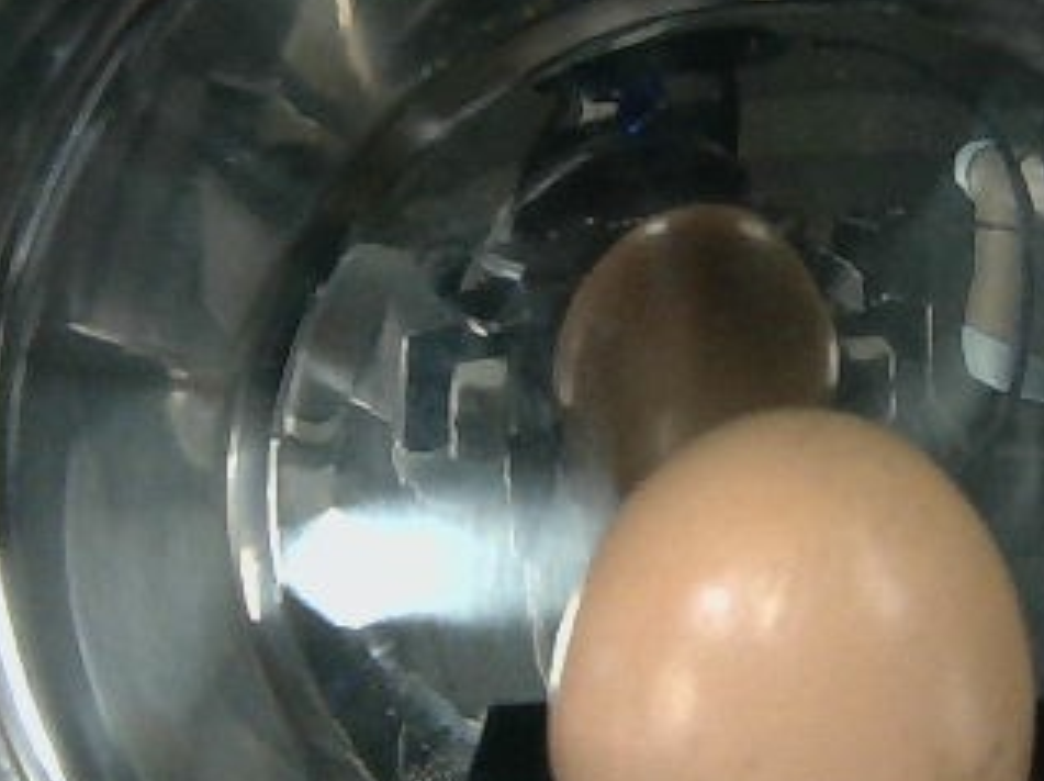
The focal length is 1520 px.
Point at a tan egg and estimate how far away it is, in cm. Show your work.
Pixel: (795, 670)
Endpoints: (551, 721), (1032, 721)
Span in the image = 1032 - 551 = 481 px
Actual span ≈ 4.3 cm
Distance = focal length * actual span / span in the image = 1520 * 4.3 / 481 = 13.6 cm
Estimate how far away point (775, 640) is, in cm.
12.9
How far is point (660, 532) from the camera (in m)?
0.138
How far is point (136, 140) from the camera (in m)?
0.165
